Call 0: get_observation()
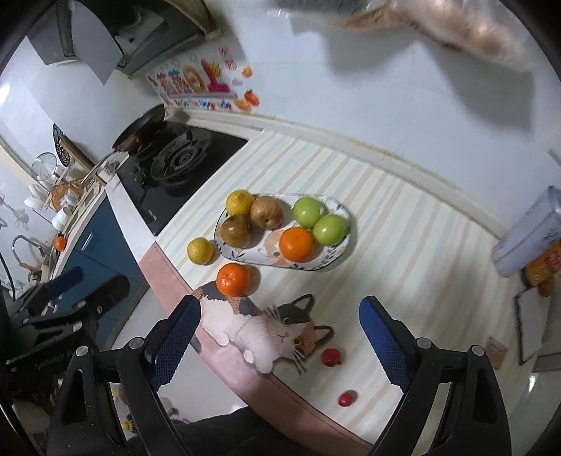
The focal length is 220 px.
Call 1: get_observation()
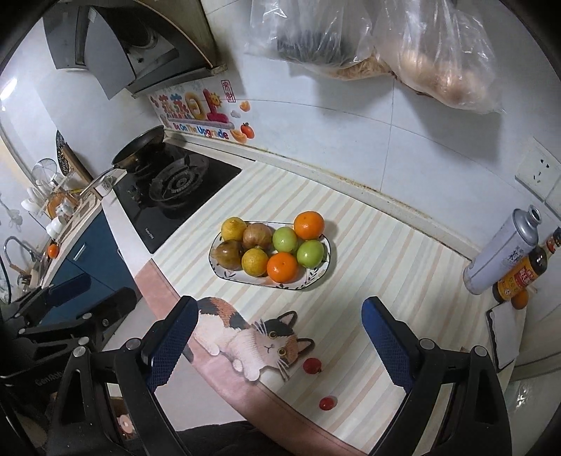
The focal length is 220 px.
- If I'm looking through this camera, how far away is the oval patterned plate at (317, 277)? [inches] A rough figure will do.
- Approximately 17 inches
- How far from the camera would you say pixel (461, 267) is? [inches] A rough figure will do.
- Approximately 15 inches
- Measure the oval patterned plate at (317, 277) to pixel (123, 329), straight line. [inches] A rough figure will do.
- Approximately 67 inches
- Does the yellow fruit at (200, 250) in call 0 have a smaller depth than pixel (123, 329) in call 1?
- Yep
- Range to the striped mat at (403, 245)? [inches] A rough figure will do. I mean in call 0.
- Approximately 14 inches
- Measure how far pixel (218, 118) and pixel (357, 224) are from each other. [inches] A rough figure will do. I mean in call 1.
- Approximately 24 inches
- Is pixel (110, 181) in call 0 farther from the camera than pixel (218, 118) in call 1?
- Yep
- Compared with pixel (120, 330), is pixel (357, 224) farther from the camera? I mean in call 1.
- Nope
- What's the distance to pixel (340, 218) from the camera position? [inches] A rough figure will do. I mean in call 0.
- Approximately 14 inches
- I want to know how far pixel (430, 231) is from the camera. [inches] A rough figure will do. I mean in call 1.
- Approximately 17 inches
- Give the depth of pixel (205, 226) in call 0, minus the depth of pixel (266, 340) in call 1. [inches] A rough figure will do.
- 5 inches
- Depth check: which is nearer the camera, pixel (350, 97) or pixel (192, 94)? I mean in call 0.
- Pixel (350, 97)
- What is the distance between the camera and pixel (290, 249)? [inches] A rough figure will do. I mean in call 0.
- Approximately 14 inches
